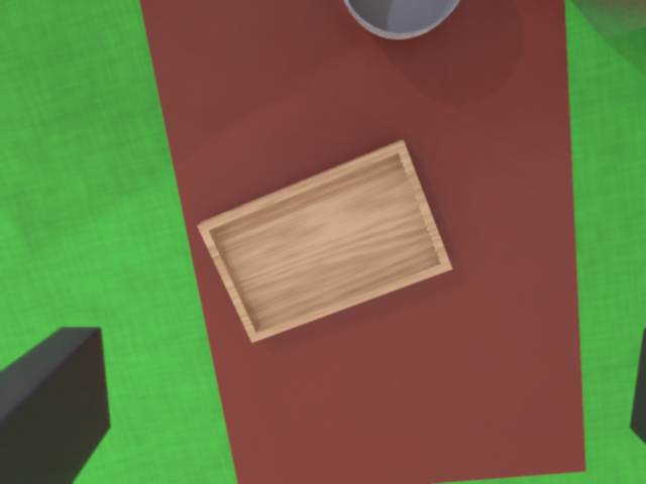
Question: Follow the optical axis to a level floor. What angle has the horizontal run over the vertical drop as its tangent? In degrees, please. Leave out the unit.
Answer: 14

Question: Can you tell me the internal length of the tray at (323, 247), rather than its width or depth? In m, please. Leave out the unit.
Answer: 0.105

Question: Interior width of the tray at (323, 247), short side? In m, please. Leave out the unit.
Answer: 0.061

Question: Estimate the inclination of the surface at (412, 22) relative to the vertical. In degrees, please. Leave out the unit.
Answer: 90

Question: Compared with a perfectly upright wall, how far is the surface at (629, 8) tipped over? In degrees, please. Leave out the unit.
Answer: 0

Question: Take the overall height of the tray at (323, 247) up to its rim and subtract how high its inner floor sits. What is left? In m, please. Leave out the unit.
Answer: 0.008

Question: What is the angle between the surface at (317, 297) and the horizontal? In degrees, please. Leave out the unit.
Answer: 1

